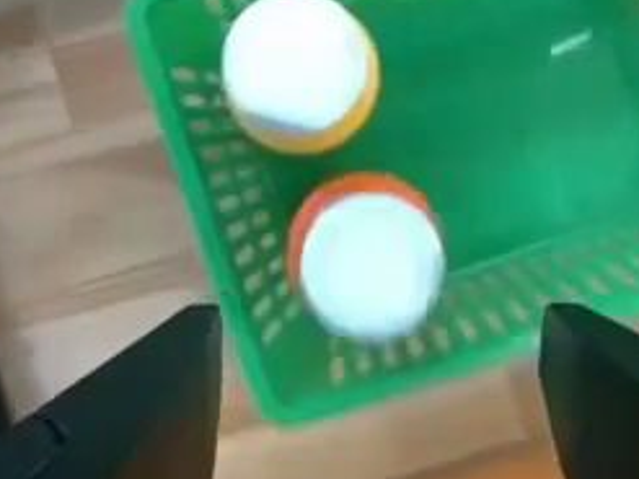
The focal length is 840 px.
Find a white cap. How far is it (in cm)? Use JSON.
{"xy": [373, 255], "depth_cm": 15.6}
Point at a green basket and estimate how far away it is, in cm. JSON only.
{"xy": [604, 125], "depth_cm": 25.2}
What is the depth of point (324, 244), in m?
0.15
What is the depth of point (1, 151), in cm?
25.8
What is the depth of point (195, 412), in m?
0.09
